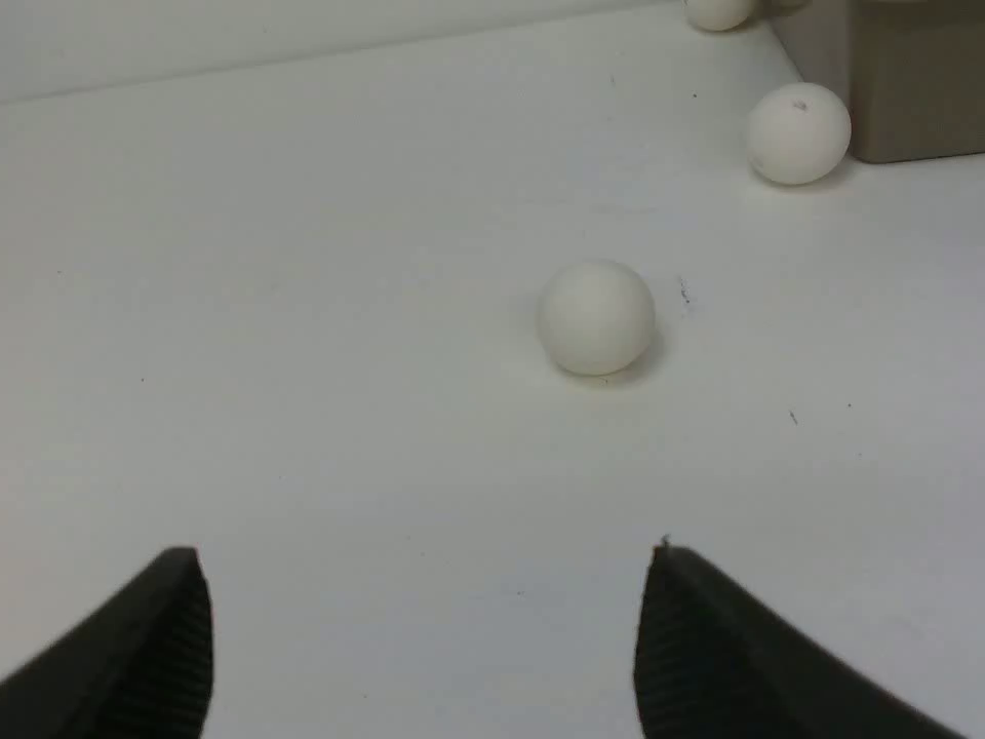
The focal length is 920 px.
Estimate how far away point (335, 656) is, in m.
0.26
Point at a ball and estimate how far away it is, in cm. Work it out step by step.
Pixel: (595, 301)
Edge pixels: (538, 317), (655, 317)
Size in pixels = 655 − 538 = 117 px
True size ≈ 3.9 cm
Distance from the camera = focal length × true size / size in pixels = 920 × 3.9 / 117 = 30.7 cm
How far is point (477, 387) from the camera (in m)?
0.33
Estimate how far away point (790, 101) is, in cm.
36.6
